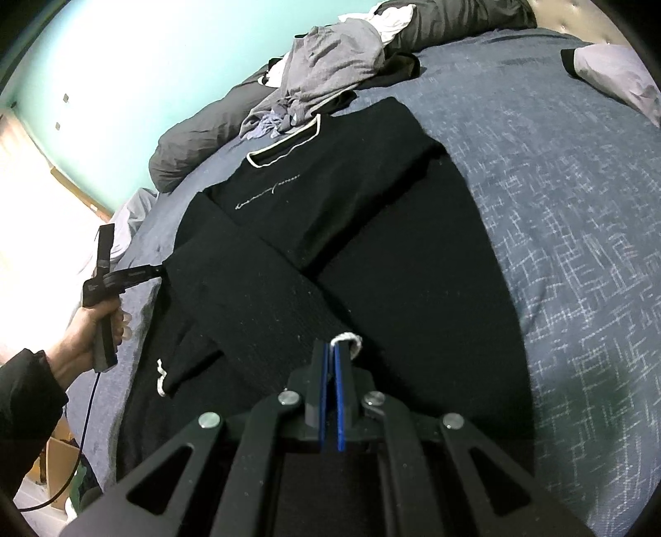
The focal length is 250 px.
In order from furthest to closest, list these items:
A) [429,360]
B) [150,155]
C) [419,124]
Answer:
1. [150,155]
2. [419,124]
3. [429,360]

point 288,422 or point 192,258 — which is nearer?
point 288,422

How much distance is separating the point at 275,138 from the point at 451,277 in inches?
21.64

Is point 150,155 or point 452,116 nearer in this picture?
point 452,116

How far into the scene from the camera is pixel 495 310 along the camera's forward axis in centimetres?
11.1

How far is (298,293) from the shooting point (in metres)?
0.179

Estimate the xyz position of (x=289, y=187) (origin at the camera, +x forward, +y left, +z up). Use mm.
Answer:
(290, 50, 117)

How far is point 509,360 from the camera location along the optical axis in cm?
9.4

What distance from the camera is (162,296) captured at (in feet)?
1.106

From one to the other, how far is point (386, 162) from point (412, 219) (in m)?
0.067

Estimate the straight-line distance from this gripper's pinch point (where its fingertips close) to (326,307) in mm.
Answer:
38

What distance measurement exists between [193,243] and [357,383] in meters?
0.324

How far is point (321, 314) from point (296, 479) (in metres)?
0.101

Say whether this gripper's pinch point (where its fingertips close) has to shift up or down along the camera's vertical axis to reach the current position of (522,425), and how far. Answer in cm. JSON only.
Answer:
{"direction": "down", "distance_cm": 2.6}

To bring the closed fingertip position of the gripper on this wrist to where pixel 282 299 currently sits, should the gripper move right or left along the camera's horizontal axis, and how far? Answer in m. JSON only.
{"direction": "left", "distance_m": 0.036}

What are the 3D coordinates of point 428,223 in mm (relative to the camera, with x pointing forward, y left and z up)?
(168, -70, 43)

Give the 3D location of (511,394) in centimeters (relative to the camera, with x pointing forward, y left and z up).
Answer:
(8.5, -8.1, -5.0)

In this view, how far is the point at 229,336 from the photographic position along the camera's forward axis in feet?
0.629

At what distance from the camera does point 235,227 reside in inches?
11.45

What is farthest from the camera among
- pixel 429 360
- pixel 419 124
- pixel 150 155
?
pixel 150 155

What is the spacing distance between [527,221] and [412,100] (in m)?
0.298

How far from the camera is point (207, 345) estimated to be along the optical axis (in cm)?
21.0

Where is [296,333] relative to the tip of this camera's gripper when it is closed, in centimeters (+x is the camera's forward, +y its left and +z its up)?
(3.3, 2.4, 0.4)

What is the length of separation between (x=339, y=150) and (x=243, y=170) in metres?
0.241

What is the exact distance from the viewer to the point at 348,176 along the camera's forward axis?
0.744ft

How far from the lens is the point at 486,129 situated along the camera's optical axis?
19.4 cm

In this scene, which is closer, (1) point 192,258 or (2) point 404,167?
(2) point 404,167
